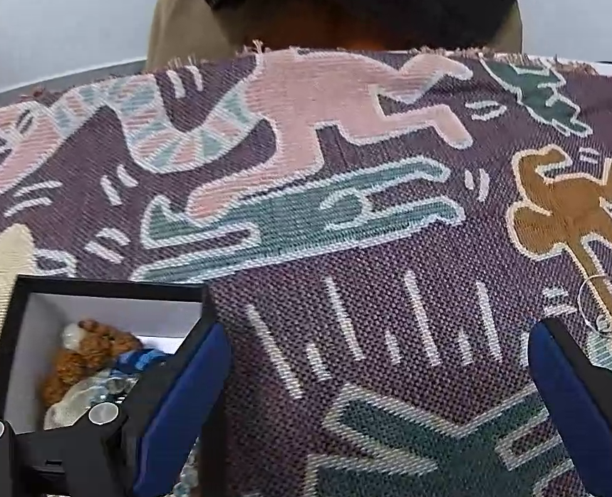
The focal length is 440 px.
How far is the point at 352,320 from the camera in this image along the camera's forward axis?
24.4 cm

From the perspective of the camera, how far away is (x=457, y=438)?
204mm

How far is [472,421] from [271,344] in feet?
0.377

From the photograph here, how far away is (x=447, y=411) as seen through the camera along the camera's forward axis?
21.2 cm

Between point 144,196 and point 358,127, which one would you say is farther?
point 358,127

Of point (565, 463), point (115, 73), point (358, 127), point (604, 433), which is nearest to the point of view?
point (604, 433)

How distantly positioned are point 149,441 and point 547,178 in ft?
1.121

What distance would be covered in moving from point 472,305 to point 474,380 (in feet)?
0.159

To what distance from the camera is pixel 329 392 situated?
22.0cm

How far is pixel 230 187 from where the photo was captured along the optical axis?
29.8 cm

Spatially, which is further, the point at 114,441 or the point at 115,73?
the point at 115,73

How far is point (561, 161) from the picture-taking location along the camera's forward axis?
330mm

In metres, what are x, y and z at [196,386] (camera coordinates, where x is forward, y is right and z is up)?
(0.100, -0.027, -0.033)

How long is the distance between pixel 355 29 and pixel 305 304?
47.4 cm

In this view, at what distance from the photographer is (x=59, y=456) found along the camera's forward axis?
0.070 meters

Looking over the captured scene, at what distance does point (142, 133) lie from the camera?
326 millimetres

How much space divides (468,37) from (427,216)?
337 mm

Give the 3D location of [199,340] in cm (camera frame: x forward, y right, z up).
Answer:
(11.0, -2.8, -2.4)

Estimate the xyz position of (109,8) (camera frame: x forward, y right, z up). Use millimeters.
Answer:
(1307, -752, 829)

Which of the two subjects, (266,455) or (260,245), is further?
(260,245)

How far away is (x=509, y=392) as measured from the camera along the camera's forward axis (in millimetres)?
217

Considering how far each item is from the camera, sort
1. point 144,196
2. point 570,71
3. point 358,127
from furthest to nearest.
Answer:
1. point 570,71
2. point 358,127
3. point 144,196

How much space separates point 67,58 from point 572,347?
1.817 metres
